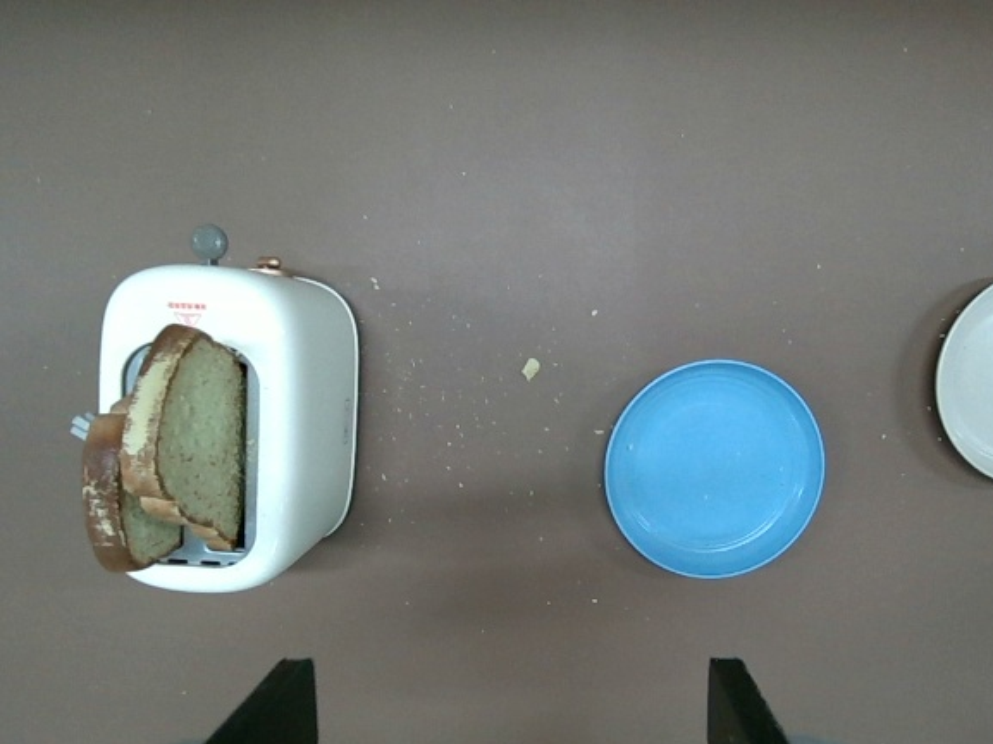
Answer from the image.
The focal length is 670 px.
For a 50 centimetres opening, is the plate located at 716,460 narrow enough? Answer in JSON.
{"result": true}
